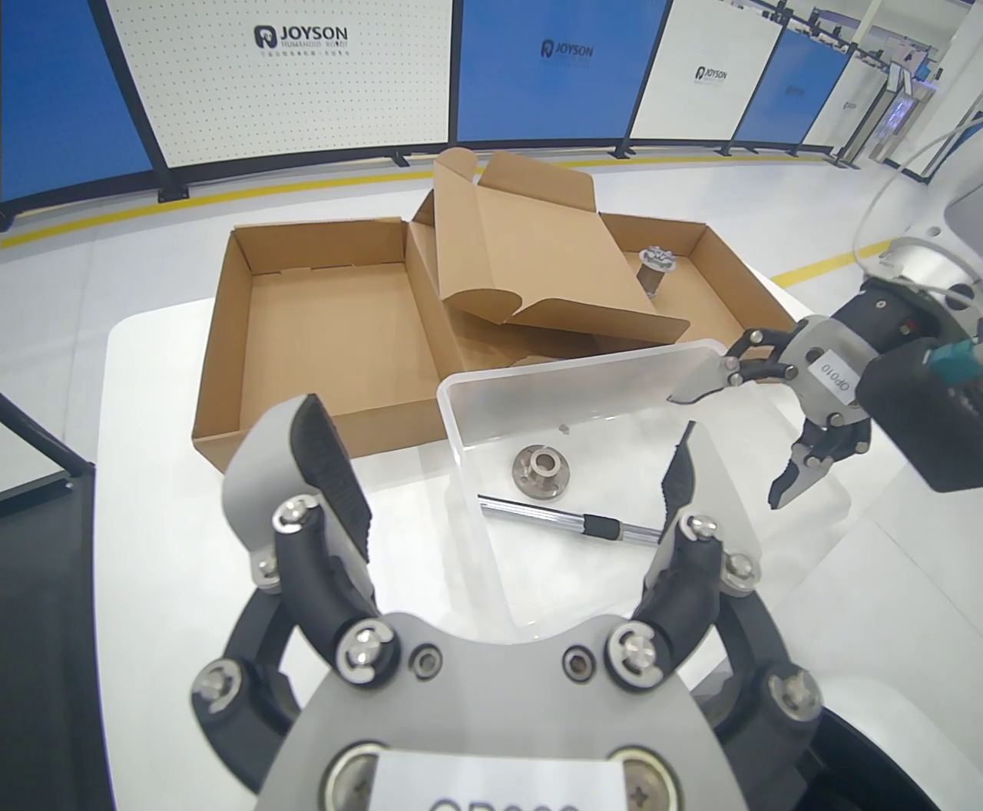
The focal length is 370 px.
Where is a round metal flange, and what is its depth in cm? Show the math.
Position in the image: (541, 471)
Opposite edges: (512, 472), (569, 472)
Apparent size = 569 − 512 = 57 px
Physical size ≈ 5.6 cm
Distance = focal length × physical size / apparent size = 370 × 5.6 / 57 = 36.4 cm
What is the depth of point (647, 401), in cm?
42.9
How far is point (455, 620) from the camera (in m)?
0.291
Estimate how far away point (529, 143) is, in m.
2.179
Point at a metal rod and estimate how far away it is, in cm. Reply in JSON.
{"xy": [544, 516], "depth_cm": 33.6}
